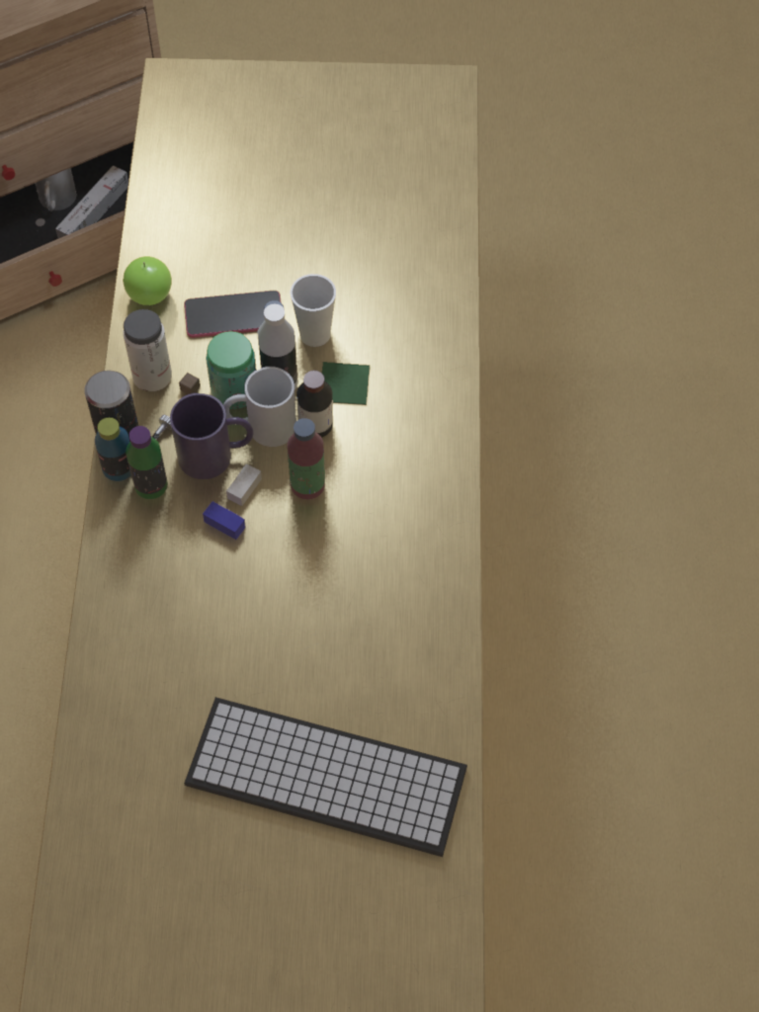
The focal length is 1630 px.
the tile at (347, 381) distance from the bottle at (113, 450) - 39 centimeters
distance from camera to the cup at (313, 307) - 255 centimeters
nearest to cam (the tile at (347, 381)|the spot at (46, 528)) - the tile at (347, 381)
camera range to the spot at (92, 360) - 332 centimeters
